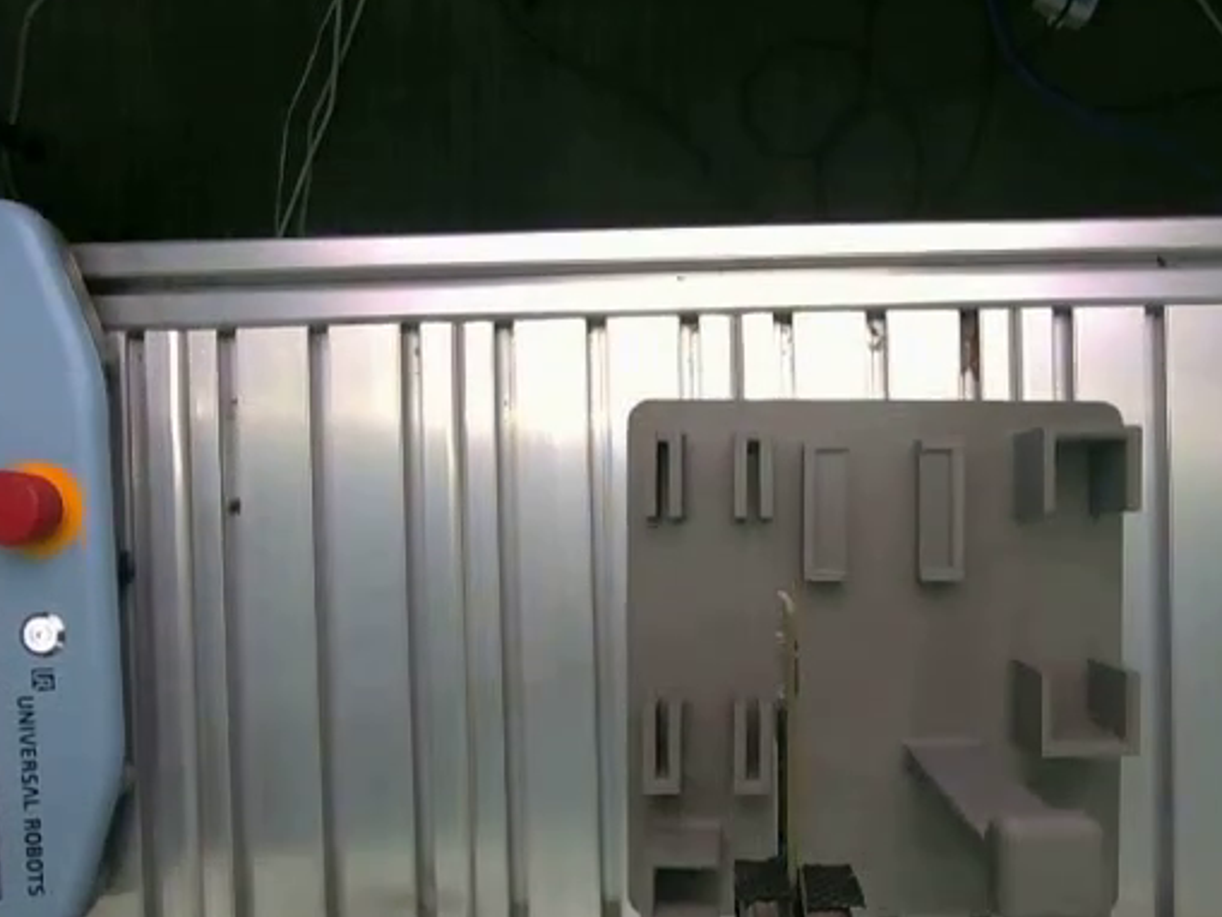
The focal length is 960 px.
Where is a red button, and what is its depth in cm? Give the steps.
Pixel: (10, 507)
Opposite edges: (15, 471), (15, 546)
Span in pixels = 546 - 471 = 75 px
Physical span ≈ 2.8 cm
Distance from the camera = focal length · physical span / span in pixels = 960 · 2.8 / 75 = 35.8 cm
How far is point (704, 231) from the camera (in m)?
0.41
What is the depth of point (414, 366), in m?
0.41
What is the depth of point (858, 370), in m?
0.41
